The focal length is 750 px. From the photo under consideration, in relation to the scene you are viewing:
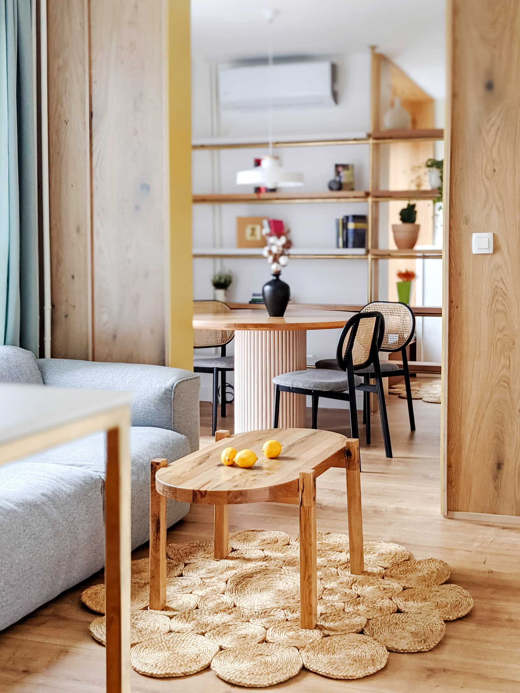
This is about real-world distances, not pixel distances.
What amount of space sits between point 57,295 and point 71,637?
1.71 meters

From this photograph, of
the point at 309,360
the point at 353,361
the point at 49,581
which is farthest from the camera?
the point at 309,360

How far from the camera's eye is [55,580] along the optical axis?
2209mm

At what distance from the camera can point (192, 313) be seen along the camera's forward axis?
3381 millimetres

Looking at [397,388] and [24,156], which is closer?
[24,156]

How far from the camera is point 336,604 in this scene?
2219 millimetres

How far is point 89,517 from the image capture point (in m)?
2.36

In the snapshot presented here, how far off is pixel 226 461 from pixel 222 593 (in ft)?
1.37

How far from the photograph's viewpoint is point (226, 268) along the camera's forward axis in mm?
6516

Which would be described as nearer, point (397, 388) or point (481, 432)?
point (481, 432)

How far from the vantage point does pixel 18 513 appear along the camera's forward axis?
205cm

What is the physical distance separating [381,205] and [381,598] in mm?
4495

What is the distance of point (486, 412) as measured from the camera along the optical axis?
304 cm

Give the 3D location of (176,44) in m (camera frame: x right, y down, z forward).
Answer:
(-0.35, -1.28, 3.20)

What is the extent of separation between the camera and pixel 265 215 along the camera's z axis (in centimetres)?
643

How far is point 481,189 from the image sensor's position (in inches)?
117

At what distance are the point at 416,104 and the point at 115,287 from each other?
222 inches

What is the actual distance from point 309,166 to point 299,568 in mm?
4595

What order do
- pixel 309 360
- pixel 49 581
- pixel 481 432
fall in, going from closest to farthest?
pixel 49 581 → pixel 481 432 → pixel 309 360

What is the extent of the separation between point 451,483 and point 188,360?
48.8 inches

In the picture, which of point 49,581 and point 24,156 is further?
point 24,156

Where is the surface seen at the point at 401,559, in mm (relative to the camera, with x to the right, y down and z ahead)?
(482, 724, 2568)

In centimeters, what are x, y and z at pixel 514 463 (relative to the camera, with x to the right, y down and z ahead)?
(102, 47, 302)
